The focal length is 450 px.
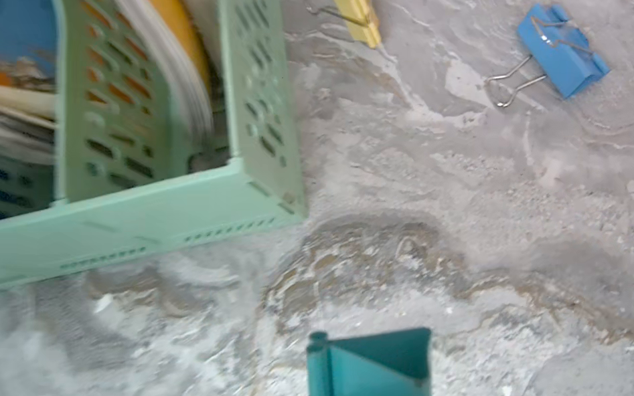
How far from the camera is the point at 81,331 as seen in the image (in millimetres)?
293

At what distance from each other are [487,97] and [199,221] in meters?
0.17

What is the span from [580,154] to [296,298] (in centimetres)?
17.7

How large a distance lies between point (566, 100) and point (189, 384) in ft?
0.86

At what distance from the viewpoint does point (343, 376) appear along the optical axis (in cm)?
8.5

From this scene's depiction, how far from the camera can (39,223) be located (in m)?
0.21

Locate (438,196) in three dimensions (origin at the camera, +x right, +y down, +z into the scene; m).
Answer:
(0.070, -0.001, 0.250)

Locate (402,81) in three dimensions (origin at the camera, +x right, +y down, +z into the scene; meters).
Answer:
(0.053, -0.067, 0.273)

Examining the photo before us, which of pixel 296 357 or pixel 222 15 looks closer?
pixel 222 15

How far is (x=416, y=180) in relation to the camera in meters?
0.26

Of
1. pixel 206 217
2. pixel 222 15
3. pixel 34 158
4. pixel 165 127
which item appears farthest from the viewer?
pixel 165 127

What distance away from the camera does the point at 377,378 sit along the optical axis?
0.08 m

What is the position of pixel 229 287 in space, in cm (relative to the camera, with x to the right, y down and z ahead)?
(-4.9, 4.9, 27.3)

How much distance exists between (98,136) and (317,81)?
4.92 inches

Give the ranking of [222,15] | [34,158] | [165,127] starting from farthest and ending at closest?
[165,127] > [34,158] > [222,15]

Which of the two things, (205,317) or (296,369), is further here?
(205,317)

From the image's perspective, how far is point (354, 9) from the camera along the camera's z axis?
258 millimetres

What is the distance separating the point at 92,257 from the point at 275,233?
10.5 cm

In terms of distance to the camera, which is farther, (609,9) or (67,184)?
(609,9)

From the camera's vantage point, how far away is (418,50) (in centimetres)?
27.5

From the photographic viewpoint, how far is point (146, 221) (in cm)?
23.3

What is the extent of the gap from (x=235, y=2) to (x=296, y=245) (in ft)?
0.41

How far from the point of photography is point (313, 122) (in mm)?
283
